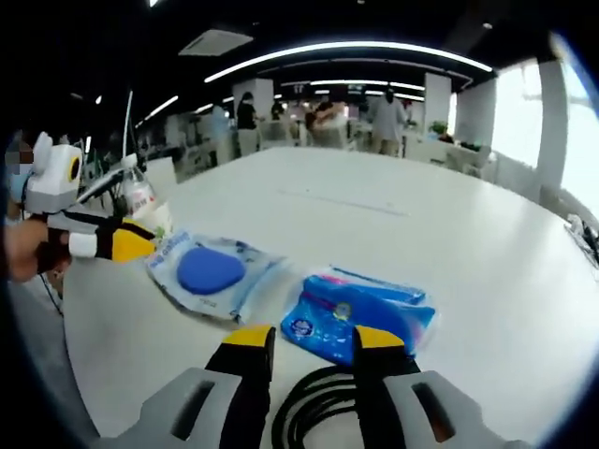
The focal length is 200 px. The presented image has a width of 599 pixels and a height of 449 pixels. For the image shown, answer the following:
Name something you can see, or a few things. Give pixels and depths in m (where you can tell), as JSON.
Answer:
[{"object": "wet-wipe pack", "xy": [210, 272], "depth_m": 0.227}, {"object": "blue packet", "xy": [360, 315], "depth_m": 0.173}, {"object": "black cable coil", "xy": [309, 407]}]

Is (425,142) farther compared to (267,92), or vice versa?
(267,92)

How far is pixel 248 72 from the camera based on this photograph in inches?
146.45

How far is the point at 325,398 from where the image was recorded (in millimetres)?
112

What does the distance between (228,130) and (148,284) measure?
363.3cm

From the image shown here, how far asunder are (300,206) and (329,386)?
1.086 feet

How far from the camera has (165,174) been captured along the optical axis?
151.4 cm

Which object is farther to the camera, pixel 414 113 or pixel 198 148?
pixel 414 113

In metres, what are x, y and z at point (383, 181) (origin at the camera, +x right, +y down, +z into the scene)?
(0.209, -0.146, 0.522)

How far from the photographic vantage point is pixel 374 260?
0.842 feet

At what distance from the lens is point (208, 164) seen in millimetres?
3717

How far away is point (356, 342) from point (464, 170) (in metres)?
3.19

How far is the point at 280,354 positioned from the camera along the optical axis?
153 millimetres

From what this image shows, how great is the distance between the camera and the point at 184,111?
140.55 inches

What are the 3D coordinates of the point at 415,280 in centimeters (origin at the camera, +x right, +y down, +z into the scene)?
(13.4, 5.9, 22.1)

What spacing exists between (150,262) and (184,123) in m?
5.30

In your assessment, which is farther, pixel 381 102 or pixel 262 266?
pixel 381 102

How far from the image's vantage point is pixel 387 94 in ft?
6.23
